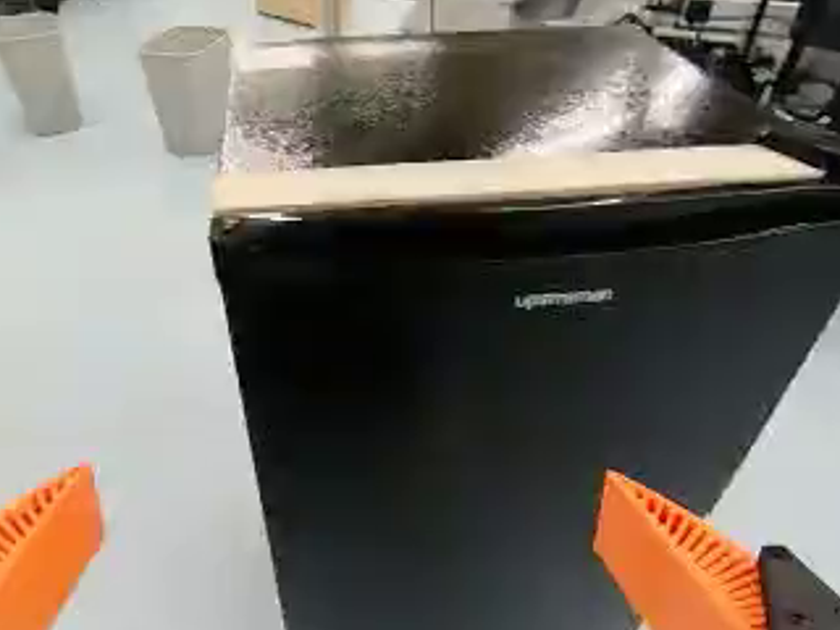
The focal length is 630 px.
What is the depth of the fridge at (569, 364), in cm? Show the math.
Physical size ≈ 47.5 cm
Edges: (236, 382), (811, 352)
Apparent size = √((811 - 236)² + (382 - 352)²) = 576 px
Depth = focal length · physical size / apparent size = 630 · 47.5 / 576 = 52.0 cm
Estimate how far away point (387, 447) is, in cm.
53.9
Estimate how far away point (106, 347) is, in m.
1.576
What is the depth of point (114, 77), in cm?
309.6
